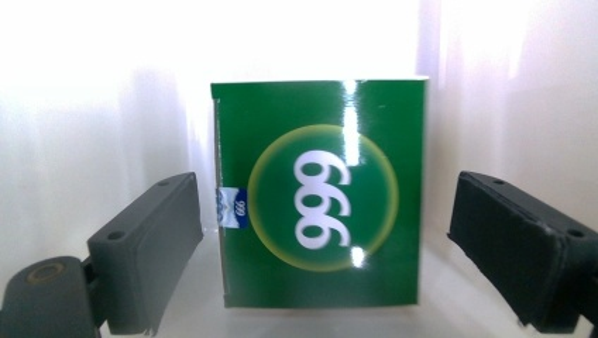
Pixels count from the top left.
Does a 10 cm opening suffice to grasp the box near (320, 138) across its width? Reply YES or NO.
YES
